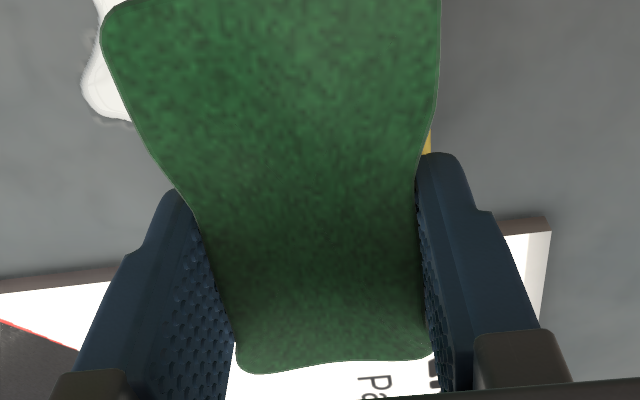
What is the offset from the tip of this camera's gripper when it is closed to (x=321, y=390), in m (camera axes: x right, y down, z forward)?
(0.001, 0.085, 0.118)

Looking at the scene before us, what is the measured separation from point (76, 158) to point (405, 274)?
12.2 centimetres

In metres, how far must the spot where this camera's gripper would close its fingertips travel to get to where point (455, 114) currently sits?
0.064

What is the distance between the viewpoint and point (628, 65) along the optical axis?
0.152 metres

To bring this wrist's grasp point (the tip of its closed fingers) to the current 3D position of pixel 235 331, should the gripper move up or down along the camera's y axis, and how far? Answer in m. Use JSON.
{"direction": "down", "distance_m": 0.025}

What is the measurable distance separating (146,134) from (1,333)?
6.85 inches

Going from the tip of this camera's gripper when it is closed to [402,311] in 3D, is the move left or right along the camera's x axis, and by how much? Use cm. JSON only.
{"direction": "right", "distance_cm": 2.0}

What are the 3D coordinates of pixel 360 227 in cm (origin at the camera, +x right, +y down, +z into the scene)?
(0.9, 0.6, 11.3)

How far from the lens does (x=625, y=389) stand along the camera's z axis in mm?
60

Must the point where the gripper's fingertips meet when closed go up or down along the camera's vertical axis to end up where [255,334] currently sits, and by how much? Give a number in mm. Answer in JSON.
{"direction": "down", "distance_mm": 26}

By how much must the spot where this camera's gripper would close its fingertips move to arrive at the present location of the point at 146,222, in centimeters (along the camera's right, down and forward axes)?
(-6.5, 0.1, 6.2)

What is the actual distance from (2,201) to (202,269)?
0.118 m

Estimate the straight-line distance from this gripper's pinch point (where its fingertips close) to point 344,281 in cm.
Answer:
1.6

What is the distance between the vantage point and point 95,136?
0.555ft

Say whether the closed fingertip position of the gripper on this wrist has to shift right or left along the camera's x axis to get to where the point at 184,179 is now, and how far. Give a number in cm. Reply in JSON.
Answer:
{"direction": "left", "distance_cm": 2.8}

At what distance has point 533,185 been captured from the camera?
18.0 cm

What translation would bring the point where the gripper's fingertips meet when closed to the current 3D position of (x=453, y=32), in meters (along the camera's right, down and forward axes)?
(0.038, -0.055, 0.015)

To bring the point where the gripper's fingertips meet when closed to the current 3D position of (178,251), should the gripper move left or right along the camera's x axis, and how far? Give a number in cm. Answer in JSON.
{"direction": "left", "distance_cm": 2.8}

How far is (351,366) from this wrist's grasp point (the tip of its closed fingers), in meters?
0.127

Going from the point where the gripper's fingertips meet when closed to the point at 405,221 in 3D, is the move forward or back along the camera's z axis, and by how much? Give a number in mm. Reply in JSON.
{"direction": "back", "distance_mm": 22}
